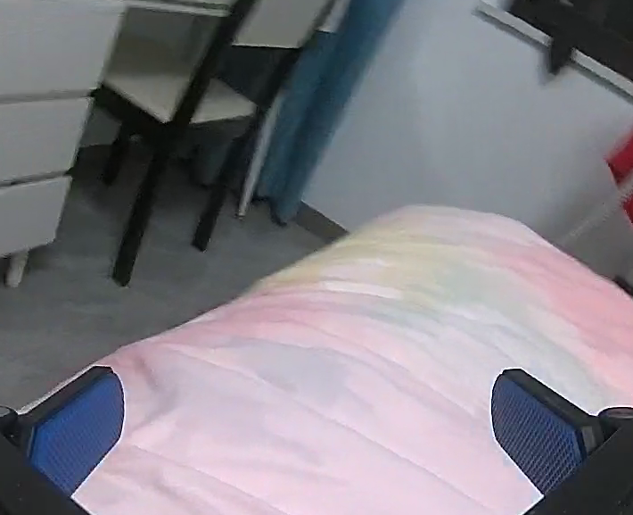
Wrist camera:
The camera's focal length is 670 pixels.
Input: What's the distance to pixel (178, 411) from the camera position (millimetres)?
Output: Somewhere near 333 mm.
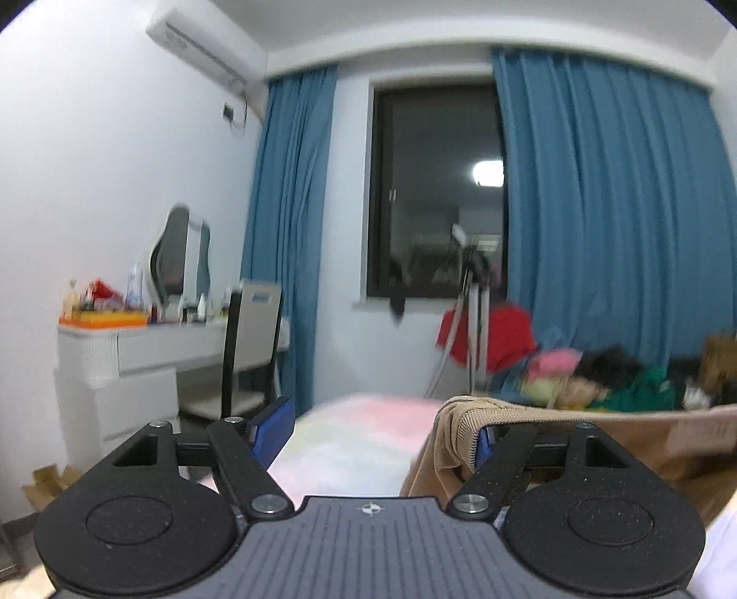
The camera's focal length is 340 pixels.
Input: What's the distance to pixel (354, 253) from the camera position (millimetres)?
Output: Somewhere near 1905 mm.
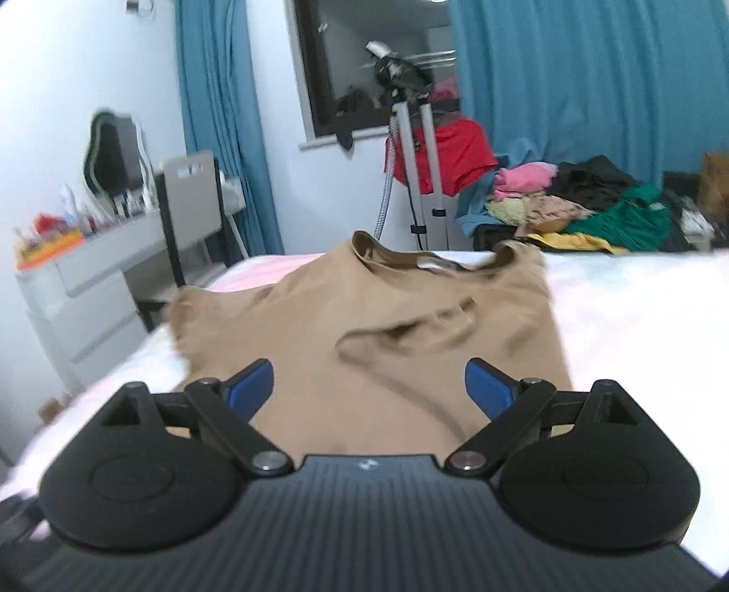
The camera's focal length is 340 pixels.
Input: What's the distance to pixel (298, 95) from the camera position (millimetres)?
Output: Somewhere near 1508 mm.
